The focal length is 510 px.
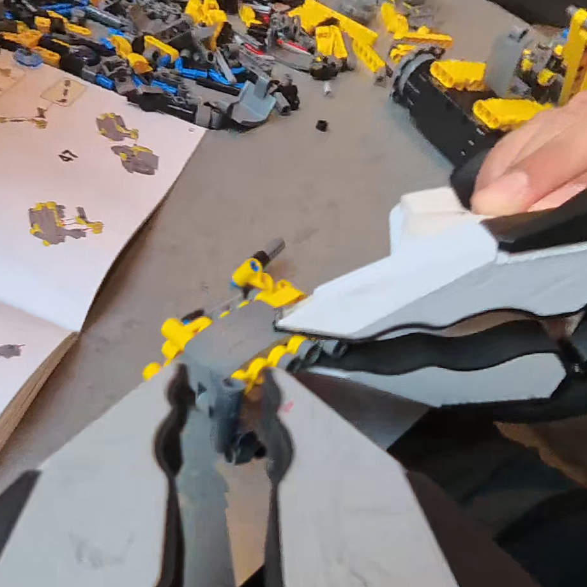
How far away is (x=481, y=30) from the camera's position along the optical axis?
2.201ft

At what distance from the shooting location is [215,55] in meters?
0.39

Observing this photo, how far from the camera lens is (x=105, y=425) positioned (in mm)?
98

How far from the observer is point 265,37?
1.465 feet

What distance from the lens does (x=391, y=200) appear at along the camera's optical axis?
1.144 feet

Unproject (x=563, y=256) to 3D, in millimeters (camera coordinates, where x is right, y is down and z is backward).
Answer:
(72, -7, -159)

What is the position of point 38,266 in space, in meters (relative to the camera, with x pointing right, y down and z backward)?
(-0.100, -0.010, -0.197)

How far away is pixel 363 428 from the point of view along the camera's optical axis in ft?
0.69

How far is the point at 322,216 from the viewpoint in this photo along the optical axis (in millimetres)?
311

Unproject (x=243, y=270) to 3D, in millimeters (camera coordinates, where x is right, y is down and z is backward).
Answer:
(-24, -8, -235)

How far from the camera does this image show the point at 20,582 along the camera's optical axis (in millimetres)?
61

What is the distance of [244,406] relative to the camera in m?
0.15
